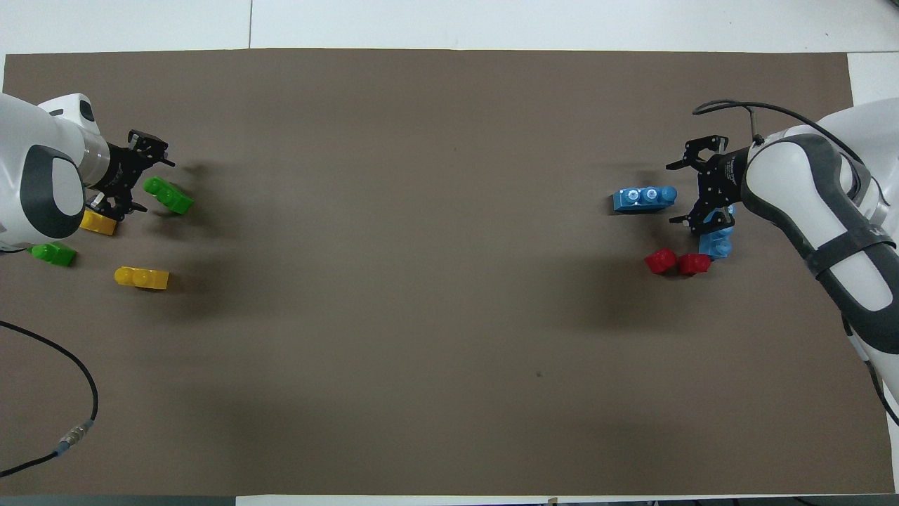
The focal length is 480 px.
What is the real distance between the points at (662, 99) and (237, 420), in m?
0.95
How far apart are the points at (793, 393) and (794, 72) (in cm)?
58.1
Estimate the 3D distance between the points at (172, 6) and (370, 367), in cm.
77.9
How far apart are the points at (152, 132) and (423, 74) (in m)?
0.51
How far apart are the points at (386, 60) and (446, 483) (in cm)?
75.9
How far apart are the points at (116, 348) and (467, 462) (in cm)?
63.9
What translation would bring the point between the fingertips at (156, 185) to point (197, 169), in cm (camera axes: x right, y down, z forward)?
5.7, -3.2, 2.6
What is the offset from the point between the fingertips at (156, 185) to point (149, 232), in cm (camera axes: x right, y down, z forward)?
-2.0, 8.3, 1.0
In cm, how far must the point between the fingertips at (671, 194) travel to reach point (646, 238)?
8.7
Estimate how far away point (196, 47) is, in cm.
90.7
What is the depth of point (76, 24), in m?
0.92
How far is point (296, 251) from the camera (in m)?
0.86
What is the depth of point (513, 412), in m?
0.83
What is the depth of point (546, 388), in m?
0.83
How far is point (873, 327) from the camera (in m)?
0.41
